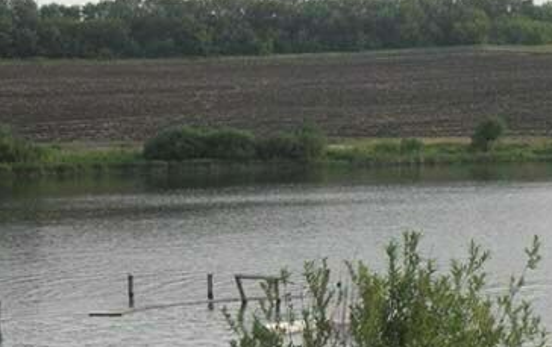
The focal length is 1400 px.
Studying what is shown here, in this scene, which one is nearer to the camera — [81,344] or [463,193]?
[81,344]

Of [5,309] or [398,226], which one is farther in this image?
[398,226]

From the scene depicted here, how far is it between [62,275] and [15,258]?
15.4 feet

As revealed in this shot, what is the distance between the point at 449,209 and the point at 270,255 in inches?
594

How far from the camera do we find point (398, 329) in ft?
37.1

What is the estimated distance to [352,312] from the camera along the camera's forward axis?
11.6 m

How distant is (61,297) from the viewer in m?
40.0

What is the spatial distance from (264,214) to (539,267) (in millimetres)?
21184

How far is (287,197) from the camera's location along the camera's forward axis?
6958cm

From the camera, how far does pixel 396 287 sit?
11.4 meters

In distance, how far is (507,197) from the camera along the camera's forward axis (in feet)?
215

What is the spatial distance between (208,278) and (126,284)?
472 cm

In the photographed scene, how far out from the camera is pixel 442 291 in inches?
445

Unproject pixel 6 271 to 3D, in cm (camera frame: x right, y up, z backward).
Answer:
(-861, -315, -4511)

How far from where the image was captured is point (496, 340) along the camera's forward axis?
445 inches

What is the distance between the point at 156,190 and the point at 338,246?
1120 inches

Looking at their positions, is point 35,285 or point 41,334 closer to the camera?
point 41,334

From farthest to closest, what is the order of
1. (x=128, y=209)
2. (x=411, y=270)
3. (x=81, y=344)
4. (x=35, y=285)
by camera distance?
(x=128, y=209) > (x=35, y=285) > (x=81, y=344) > (x=411, y=270)

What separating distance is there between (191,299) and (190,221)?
820 inches

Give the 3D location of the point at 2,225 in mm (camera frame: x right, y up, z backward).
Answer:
(-11545, -2174, -59460)

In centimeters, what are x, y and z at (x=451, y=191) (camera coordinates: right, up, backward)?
(870, -90, -6964)

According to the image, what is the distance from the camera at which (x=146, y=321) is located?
35254 mm

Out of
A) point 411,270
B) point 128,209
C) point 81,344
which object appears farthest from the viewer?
point 128,209
